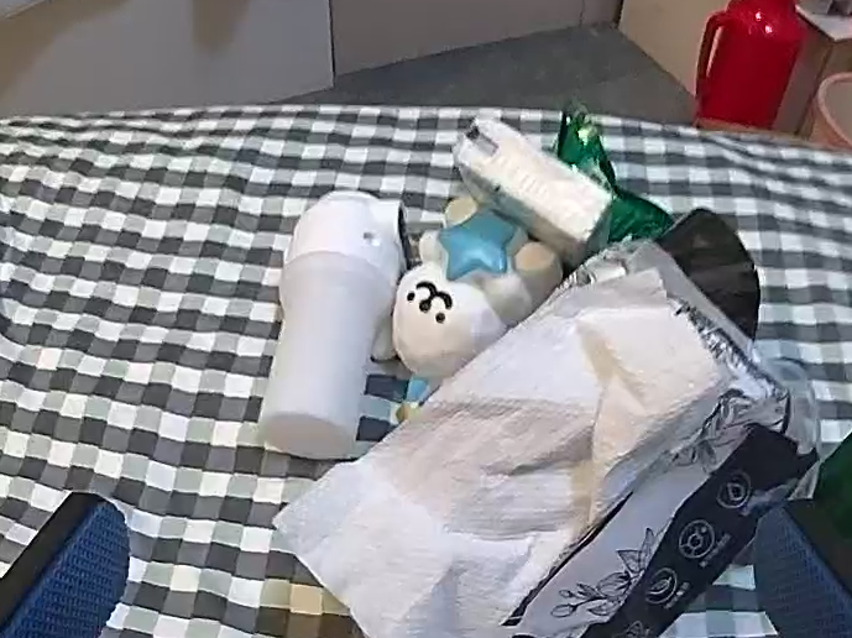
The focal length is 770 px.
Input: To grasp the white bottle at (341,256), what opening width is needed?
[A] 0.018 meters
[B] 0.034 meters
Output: B
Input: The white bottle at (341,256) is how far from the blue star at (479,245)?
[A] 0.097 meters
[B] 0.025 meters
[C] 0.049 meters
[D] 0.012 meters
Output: C
